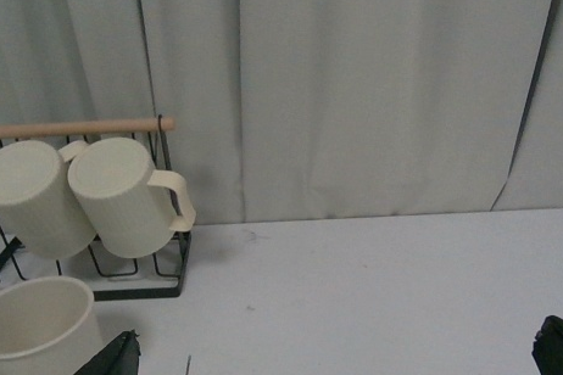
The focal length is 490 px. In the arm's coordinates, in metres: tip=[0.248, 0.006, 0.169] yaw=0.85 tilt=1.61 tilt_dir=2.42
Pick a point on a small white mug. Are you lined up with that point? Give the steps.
Small white mug: pixel (22, 179)
Going straight down, the gripper lands: below the image
Gap right in the image ≈ -0.239 m
Gap up in the image ≈ 0.319 m
Image right, in the arm's axes = (cos(yaw), sin(yaw)) = (cos(0.85), sin(0.85)) = (0.660, 0.751)
Image up, in the arm's axes = (-sin(yaw), cos(yaw)) = (-0.751, 0.660)
Move = gap right × image right + gap up × image up = -0.239 × (0.660, 0.751) + 0.319 × (-0.751, 0.660) = (-0.397, 0.031) m
Goal = tip + move = (0.248, 0.006) + (-0.397, 0.031) = (-0.149, 0.037) m
Length of the move = √((-0.397)² + 0.031²) = 0.398 m
Lined up (within 0.02 m)? 0.398 ≥ 0.02, so no
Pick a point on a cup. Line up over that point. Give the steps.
Cup: pixel (116, 183)
Going straight down, the gripper lands: below the image
Gap right in the image ≈ -0.154 m
Gap up in the image ≈ 0.316 m
Image right, in the arm's axes = (cos(yaw), sin(yaw)) = (cos(0.85), sin(0.85)) = (0.660, 0.751)
Image up, in the arm's axes = (-sin(yaw), cos(yaw)) = (-0.751, 0.660)
Move = gap right × image right + gap up × image up = -0.154 × (0.660, 0.751) + 0.316 × (-0.751, 0.660) = (-0.339, 0.093) m
Goal = tip + move = (0.248, 0.006) + (-0.339, 0.093) = (-0.091, 0.099) m
Length of the move = √((-0.339)² + 0.093²) = 0.352 m
Lined up before moving (within 0.02 m)? 0.352 ≥ 0.02, so no
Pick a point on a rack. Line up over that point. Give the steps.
Rack: pixel (151, 128)
Going straight down, the gripper lands: below the image
Gap right in the image ≈ -0.140 m
Gap up in the image ≈ 0.405 m
Image right, in the arm's axes = (cos(yaw), sin(yaw)) = (cos(0.85), sin(0.85)) = (0.660, 0.751)
Image up, in the arm's axes = (-sin(yaw), cos(yaw)) = (-0.751, 0.660)
Move = gap right × image right + gap up × image up = -0.140 × (0.660, 0.751) + 0.405 × (-0.751, 0.660) = (-0.397, 0.162) m
Goal = tip + move = (0.248, 0.006) + (-0.397, 0.162) = (-0.149, 0.168) m
Length of the move = √((-0.397)² + 0.162²) = 0.429 m
Lined up before moving (within 0.02 m)? 0.429 ≥ 0.02, so no
